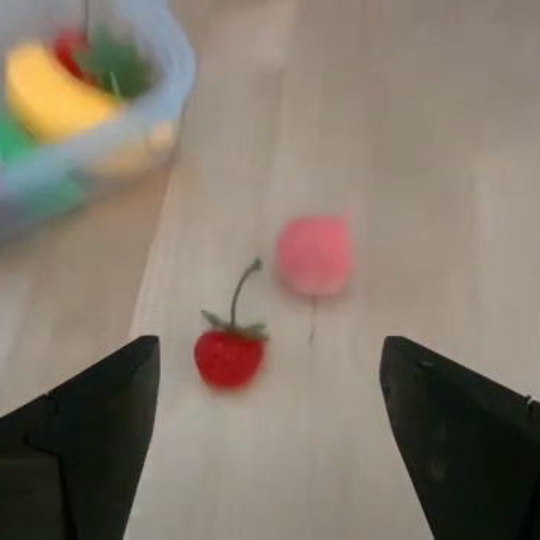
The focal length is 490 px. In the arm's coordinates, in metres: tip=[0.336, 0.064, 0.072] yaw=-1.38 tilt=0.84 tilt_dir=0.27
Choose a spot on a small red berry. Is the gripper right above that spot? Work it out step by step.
Small red berry: at (231, 356)
Where the gripper would land: (277, 426)
Offset right in the picture ≈ -0.015 m
Offset up in the picture ≈ 0.022 m
Picture right, in the arm's axes = (cos(yaw), sin(yaw)) = (cos(-1.38), sin(-1.38)) = (0.190, -0.982)
Picture up, in the arm's axes = (-sin(yaw), cos(yaw)) = (0.982, 0.190)
Move = offset right * picture right + offset up * picture up = -0.015 * (0.190, -0.982) + 0.022 * (0.982, 0.190) = (0.019, 0.019) m
New position = tip + move = (0.336, 0.064) + (0.019, 0.019) = (0.355, 0.083) m
Length of the move = sqrt(0.019^2 + 0.019^2) = 0.027 m
Lined up (within 0.02 m)? 0.027 >= 0.02, so no
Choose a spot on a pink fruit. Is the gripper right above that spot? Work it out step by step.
Pink fruit: at (315, 257)
Where the gripper would land: (277, 426)
Offset right in the picture ≈ 0.017 m
Offset up in the picture ≈ 0.059 m
Picture right, in the arm's axes = (cos(yaw), sin(yaw)) = (cos(-1.38), sin(-1.38)) = (0.190, -0.982)
Picture up, in the arm's axes = (-sin(yaw), cos(yaw)) = (0.982, 0.190)
Move = offset right * picture right + offset up * picture up = 0.017 * (0.190, -0.982) + 0.059 * (0.982, 0.190) = (0.061, -0.005) m
New position = tip + move = (0.336, 0.064) + (0.061, -0.005) = (0.397, 0.059) m
Length of the move = sqrt(0.061^2 + (-0.005)^2) = 0.061 m
Lined up (within 0.02 m)? 0.061 >= 0.02, so no
